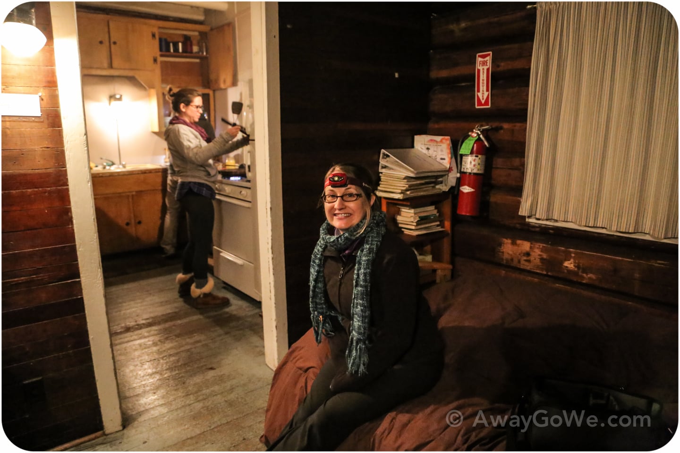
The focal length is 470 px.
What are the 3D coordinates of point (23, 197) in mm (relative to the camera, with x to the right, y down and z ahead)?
(-1366, -125, 2018)

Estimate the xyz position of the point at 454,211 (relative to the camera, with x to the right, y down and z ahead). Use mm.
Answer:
(814, -105, 3311)

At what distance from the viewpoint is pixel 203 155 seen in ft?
12.0

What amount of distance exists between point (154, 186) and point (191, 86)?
4.47 ft

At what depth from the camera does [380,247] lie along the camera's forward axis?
1.79 metres

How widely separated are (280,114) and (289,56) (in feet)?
1.09

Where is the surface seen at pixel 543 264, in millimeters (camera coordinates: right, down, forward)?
(1233, 230, 2830)

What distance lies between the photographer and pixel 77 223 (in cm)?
215

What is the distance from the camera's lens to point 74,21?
201cm

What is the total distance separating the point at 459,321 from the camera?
89.9 inches

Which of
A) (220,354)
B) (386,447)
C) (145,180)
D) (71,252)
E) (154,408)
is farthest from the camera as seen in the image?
(145,180)

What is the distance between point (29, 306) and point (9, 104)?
0.89 metres

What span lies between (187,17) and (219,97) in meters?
0.96

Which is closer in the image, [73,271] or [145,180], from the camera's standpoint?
[73,271]

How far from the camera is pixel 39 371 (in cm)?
217

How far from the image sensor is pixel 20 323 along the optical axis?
2.10 metres

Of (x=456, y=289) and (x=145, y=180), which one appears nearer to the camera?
(x=456, y=289)

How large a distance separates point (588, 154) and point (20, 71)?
2759 mm

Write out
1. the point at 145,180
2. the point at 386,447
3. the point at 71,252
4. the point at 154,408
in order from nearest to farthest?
the point at 386,447
the point at 71,252
the point at 154,408
the point at 145,180

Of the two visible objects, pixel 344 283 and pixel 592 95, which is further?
pixel 592 95

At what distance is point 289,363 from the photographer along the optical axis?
2.25 metres

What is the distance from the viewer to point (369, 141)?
3078 mm

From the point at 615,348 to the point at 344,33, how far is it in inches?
87.4
